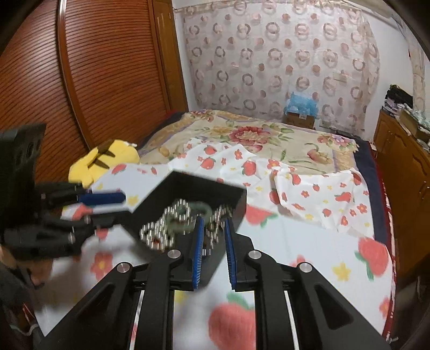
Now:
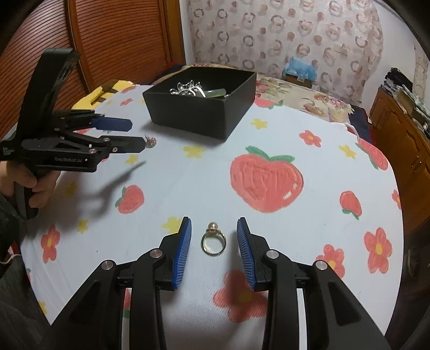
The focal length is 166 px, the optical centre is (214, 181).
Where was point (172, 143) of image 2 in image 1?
hidden
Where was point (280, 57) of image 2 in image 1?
[280, 93]
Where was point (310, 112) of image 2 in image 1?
[314, 160]
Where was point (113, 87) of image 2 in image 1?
[109, 149]
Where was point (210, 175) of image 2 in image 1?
[190, 324]
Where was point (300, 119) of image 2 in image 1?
[295, 238]
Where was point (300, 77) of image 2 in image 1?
[302, 114]
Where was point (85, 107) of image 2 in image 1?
[82, 172]
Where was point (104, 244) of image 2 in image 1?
out of view
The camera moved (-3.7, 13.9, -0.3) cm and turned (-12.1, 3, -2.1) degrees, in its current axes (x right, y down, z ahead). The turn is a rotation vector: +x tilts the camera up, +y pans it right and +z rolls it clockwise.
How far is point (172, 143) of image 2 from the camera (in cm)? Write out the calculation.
Same point in image 1: hidden, so can't triangulate
Depth ≈ 20.5 cm
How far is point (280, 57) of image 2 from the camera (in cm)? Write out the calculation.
Same point in image 1: (280, 93)
Lens distortion: too large to triangulate
Depth ≈ 138.0 cm
